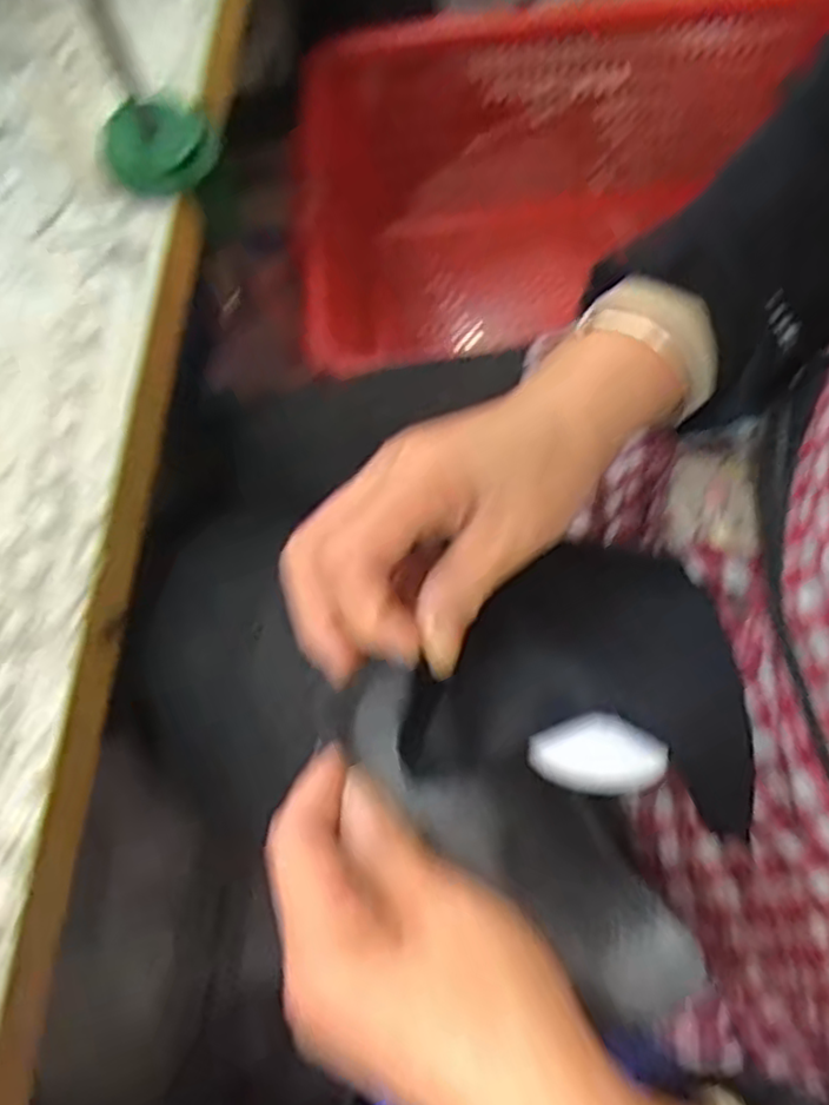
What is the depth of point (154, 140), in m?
0.416
